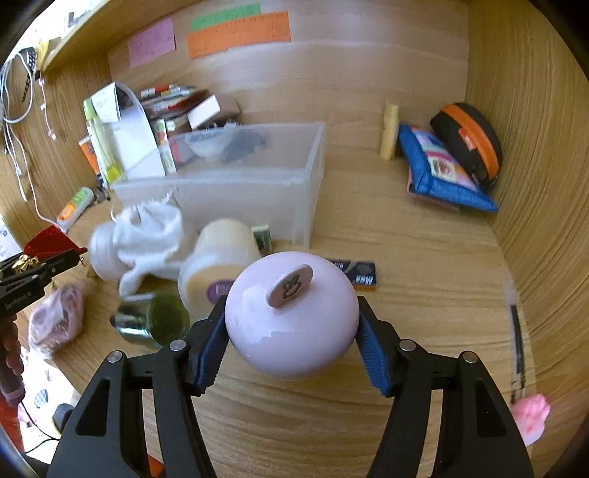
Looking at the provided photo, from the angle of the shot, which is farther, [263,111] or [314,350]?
[263,111]

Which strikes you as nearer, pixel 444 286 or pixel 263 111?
pixel 444 286

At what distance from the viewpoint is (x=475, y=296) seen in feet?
0.532

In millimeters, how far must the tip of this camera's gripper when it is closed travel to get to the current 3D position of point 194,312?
76

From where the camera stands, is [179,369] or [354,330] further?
[354,330]

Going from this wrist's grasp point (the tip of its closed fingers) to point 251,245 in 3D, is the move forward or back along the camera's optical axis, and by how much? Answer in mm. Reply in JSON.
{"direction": "forward", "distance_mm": 38}

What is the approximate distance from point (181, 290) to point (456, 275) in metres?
0.244

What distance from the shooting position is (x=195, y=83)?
35.0 centimetres

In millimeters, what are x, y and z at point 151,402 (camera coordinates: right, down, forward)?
(-108, 122, 118)

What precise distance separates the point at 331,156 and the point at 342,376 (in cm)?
33.8

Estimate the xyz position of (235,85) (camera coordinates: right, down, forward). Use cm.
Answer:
(-10.8, -30.6, 34.9)

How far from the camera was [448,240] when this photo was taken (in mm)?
216

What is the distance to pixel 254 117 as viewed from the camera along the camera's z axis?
0.392m

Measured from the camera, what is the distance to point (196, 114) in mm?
336

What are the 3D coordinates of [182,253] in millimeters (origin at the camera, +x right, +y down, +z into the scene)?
(-93, 8, 178)

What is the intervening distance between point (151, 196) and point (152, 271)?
0.099 meters

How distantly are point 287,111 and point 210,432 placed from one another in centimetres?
46.4

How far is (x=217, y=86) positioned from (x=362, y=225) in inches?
15.15

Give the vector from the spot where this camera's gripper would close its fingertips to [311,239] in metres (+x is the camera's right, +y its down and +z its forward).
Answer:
(0.020, -0.041, 0.102)

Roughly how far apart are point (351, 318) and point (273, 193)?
0.124 meters

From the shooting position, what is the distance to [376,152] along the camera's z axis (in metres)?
0.378

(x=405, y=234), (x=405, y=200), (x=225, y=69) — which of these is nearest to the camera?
(x=405, y=234)

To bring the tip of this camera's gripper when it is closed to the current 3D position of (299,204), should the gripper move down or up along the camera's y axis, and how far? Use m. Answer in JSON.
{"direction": "up", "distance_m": 0.069}

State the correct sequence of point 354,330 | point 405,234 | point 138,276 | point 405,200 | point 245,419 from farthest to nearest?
point 405,200 > point 405,234 > point 138,276 > point 245,419 > point 354,330

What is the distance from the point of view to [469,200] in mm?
203

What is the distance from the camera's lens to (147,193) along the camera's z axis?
0.702 feet

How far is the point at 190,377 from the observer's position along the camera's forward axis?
61 mm
